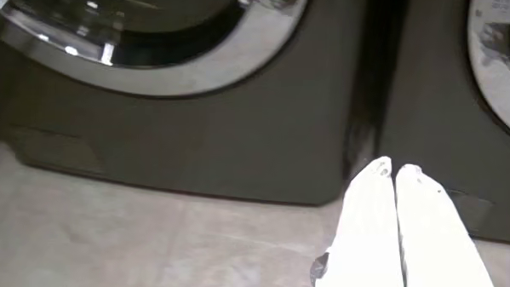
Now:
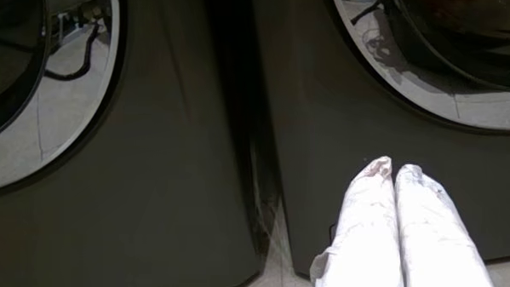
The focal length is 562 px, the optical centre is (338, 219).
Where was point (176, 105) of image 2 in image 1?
[320, 73]
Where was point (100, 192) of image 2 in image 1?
[241, 116]
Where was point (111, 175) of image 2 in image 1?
[255, 107]
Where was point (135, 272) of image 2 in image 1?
[247, 175]
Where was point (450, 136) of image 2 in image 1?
out of view
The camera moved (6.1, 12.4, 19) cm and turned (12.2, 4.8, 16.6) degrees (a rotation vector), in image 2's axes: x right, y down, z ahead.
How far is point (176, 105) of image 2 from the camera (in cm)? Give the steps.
Match in image 1: (320, 73)
Lens distortion: small
With the camera's turn undone = (320, 73) rotated by (-12.2, -4.8, -16.6) degrees = (251, 211)
Disparity in y = 211 - 105 = 106 px
Pixels from centre = 211 - 219 = -8 px
Depth = (focal length × move down - pixels from centre × move ahead) / disparity = (562 × 12.4 - (-8) × 19) / 106 = (6968.8 - (-152)) / 106 = 7120.8 / 106 = 67.2 cm
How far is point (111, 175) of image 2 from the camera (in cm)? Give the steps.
Match in image 1: (255, 107)
Lens distortion: small
With the camera's turn undone = (255, 107) rotated by (-12.2, -4.8, -16.6) degrees = (197, 261)
Disparity in x = 197 - 111 = 86 px
Pixels from centre = 197 - 338 = -141 px
Depth = (focal length × move right - pixels from centre × move ahead) / disparity = (562 × 6.1 - (-141) × 19) / 86 = (3428.2 - (-2679)) / 86 = 6107.2 / 86 = 71.0 cm
